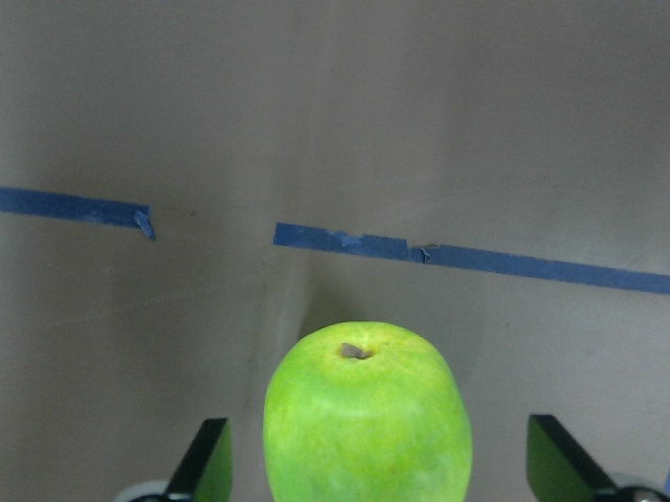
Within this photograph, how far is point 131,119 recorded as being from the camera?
7.53 inches

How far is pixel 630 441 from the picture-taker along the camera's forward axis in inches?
10.85

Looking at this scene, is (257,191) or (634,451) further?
(634,451)

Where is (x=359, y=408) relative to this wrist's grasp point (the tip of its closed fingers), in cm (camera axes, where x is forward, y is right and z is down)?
(1.0, -0.5, -0.3)

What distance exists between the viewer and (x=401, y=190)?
0.711ft

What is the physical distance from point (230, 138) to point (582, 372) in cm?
21.4

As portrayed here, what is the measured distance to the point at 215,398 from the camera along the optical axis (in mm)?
226

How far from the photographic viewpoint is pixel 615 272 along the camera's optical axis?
24.6 centimetres

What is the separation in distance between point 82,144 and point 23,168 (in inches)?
0.96

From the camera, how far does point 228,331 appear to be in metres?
0.22

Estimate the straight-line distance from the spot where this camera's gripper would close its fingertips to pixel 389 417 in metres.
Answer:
0.01

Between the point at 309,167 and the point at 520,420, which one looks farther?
the point at 520,420

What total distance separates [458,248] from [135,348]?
0.15 m

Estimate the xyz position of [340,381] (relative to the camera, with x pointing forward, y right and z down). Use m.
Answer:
(0.178, 0.001, 0.047)

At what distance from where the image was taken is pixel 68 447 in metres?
0.22

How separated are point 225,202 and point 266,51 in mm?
63

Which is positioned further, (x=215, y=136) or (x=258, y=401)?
(x=258, y=401)

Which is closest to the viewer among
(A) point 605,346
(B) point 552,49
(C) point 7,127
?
(C) point 7,127

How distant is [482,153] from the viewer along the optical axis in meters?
0.22

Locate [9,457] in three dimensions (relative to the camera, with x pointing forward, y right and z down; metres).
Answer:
(0.216, -0.147, 0.092)

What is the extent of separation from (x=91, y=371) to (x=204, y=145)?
0.11m

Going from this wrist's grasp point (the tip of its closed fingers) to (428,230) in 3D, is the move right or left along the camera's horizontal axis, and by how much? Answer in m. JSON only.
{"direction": "right", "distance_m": 0.029}

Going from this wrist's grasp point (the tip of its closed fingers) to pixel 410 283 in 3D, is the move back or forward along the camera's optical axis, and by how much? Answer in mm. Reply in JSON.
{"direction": "forward", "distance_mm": 68}

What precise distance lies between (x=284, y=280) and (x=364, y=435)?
0.08 m

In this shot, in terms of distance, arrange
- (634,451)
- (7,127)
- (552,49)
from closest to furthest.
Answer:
(7,127) < (552,49) < (634,451)

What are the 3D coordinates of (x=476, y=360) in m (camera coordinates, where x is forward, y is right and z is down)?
(0.245, 0.070, 0.054)

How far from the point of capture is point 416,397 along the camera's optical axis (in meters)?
0.17
